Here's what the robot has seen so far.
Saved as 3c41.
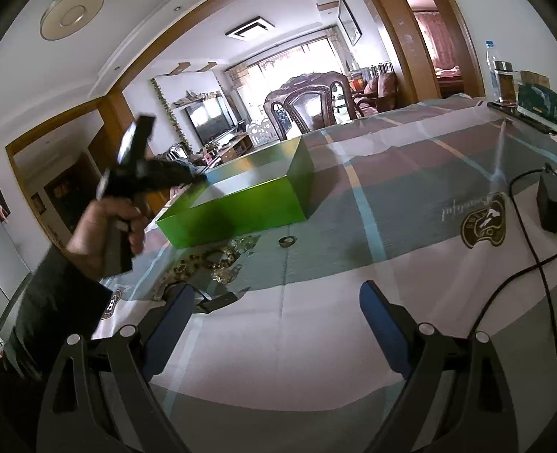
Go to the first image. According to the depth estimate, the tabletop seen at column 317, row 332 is 174 mm from the camera.
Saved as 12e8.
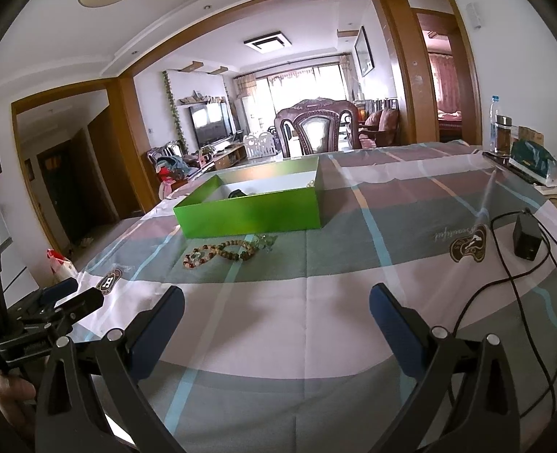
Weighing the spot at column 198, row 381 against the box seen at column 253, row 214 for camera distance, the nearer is the spot at column 198, row 381.
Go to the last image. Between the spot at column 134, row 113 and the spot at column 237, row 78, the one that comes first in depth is the spot at column 134, row 113.
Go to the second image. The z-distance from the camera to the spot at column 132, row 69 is 2132 mm.
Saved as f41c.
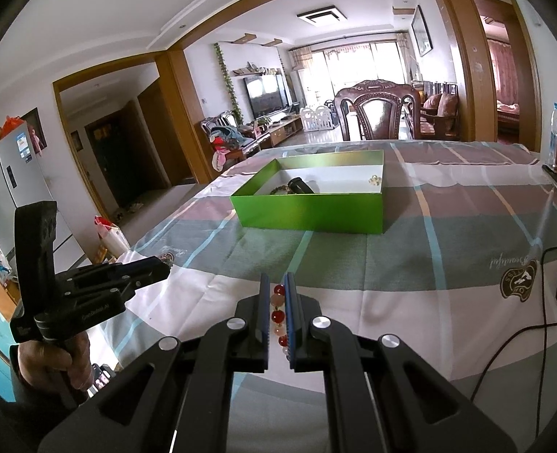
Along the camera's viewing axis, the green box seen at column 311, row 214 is 360 mm out.
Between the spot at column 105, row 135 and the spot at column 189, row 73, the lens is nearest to the spot at column 189, row 73.
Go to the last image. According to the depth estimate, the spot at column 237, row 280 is 329 mm from the camera.
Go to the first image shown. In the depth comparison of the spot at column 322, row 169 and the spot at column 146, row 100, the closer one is the spot at column 322, row 169.
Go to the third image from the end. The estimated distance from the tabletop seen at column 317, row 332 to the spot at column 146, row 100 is 4292 mm.
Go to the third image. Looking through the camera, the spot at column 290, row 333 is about 81 mm away.
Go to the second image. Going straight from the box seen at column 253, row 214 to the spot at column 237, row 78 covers 6427 mm.
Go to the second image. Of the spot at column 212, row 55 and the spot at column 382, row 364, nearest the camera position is the spot at column 382, row 364.
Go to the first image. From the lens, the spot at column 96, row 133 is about 2683 mm away.
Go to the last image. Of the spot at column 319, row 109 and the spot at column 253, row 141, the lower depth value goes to the spot at column 253, row 141.
